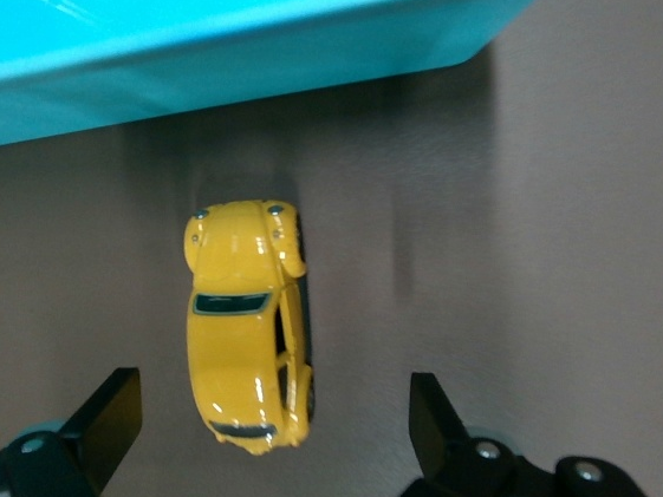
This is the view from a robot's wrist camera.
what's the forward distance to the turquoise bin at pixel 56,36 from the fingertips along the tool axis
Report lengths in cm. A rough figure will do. 6 cm
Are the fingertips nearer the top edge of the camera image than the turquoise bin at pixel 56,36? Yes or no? no
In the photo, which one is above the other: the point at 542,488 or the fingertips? the fingertips
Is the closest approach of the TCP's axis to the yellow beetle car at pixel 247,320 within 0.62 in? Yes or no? no
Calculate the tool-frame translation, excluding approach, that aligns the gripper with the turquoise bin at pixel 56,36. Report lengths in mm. 104 mm left, 145 mm up
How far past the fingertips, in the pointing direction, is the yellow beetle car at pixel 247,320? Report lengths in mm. 7 mm
